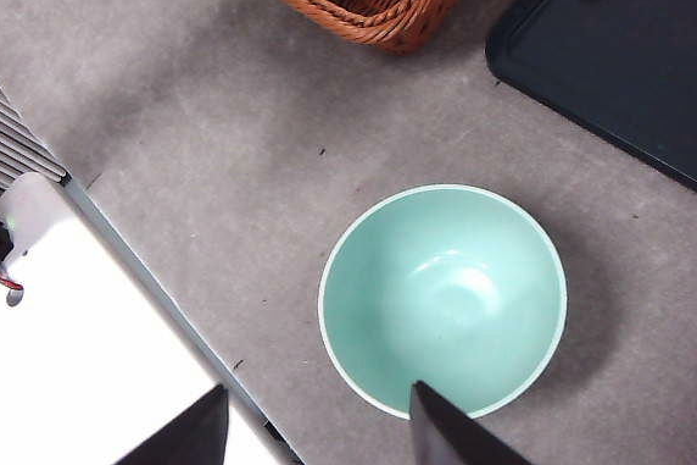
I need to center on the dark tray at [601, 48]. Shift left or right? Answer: right
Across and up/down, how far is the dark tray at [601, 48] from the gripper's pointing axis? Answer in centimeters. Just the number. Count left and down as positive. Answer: -16.7, -7.6
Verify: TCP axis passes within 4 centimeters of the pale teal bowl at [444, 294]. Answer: nope
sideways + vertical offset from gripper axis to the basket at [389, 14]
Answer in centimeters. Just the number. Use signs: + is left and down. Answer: -4.1, -9.4
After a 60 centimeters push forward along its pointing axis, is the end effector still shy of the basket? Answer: nope
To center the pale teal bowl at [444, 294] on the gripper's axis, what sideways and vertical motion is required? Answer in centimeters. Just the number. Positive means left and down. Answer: -7.4, 5.8
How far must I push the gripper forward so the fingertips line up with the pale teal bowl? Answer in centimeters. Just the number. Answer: 19.0
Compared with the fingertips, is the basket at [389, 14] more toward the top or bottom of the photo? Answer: top
